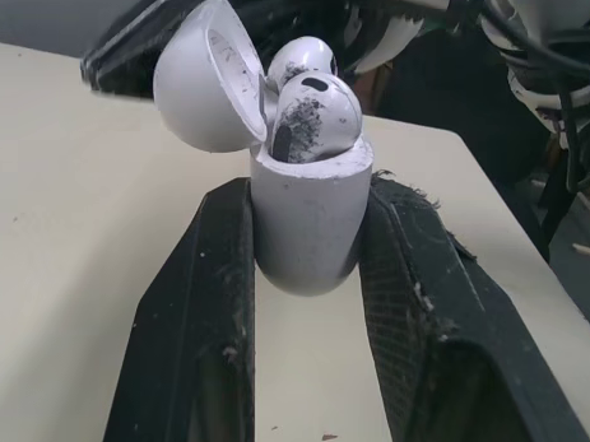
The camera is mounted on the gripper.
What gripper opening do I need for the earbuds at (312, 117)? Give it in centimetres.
1.4 cm.
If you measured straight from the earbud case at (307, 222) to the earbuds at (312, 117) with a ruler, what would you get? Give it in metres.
0.016 m.
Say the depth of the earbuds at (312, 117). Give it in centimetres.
7.8 cm.
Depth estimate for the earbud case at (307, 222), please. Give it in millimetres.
79 mm.
